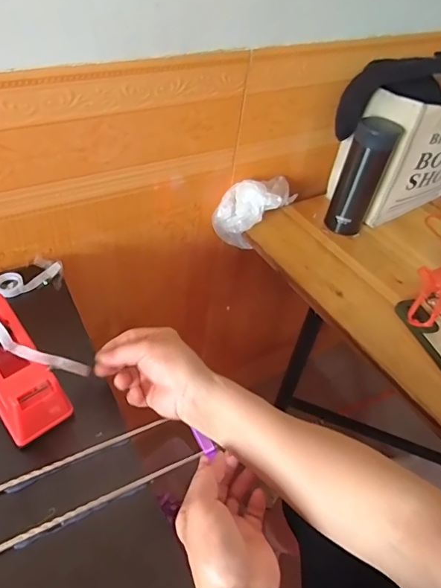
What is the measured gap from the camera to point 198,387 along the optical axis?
418 millimetres

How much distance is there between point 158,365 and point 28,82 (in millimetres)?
354

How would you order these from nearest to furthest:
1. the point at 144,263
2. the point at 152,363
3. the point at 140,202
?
the point at 152,363 < the point at 140,202 < the point at 144,263

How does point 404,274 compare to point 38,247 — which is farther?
point 404,274

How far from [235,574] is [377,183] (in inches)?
24.16

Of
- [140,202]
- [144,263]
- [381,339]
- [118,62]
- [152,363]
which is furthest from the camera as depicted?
[144,263]

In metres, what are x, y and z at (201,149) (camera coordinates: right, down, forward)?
(-0.030, -0.228, 0.682)

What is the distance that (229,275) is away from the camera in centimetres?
96.0

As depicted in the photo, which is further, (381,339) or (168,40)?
(381,339)

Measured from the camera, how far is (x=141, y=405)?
0.473m

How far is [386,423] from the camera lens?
1.371 m

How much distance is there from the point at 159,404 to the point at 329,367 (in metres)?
1.114

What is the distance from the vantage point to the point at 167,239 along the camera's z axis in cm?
77.6

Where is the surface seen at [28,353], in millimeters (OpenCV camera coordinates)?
(-194, 60, 439)

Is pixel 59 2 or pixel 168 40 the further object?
pixel 168 40

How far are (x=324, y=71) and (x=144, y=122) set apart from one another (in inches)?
13.07

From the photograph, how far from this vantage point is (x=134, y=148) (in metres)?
0.609

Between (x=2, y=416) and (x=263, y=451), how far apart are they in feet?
0.832

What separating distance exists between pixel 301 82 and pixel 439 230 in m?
0.377

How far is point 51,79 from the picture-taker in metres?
0.490

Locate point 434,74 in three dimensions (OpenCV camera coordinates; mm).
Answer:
(356, -367, 732)

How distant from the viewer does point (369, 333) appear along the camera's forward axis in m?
0.623

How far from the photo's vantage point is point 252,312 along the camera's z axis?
3.698 ft
